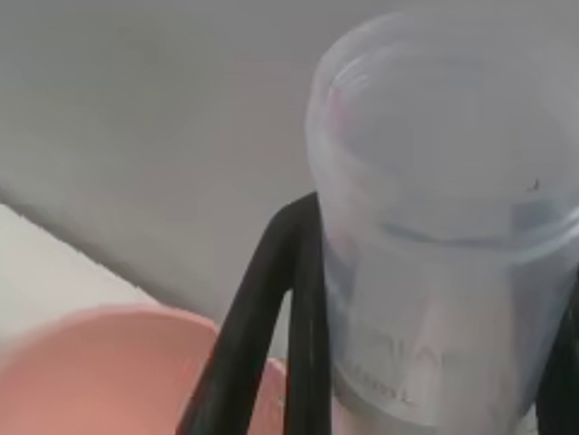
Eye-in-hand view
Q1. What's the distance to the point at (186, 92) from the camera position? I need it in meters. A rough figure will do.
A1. I'd estimate 0.28 meters.

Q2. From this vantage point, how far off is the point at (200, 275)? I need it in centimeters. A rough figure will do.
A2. The depth is 35 centimeters.

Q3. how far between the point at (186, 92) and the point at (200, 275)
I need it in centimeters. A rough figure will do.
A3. Best guess: 10 centimeters.

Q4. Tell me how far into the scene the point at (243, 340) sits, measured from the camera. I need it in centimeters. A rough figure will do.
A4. Maybe 10 centimeters.

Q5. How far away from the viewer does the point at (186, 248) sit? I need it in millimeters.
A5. Depth: 338 millimeters.

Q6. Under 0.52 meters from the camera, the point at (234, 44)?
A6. Yes.

